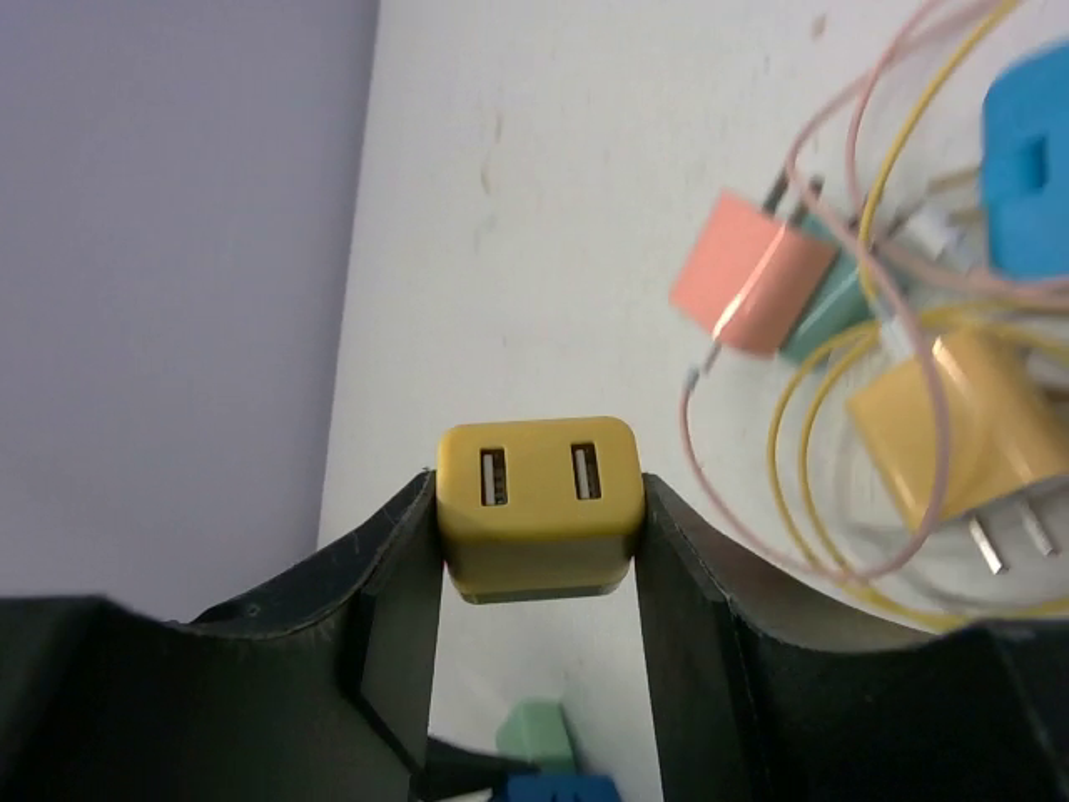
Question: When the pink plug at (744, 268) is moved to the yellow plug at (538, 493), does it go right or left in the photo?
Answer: Left

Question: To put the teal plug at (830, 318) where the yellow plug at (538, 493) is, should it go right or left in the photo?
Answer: Left

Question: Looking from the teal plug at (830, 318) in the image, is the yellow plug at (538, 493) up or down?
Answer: Down

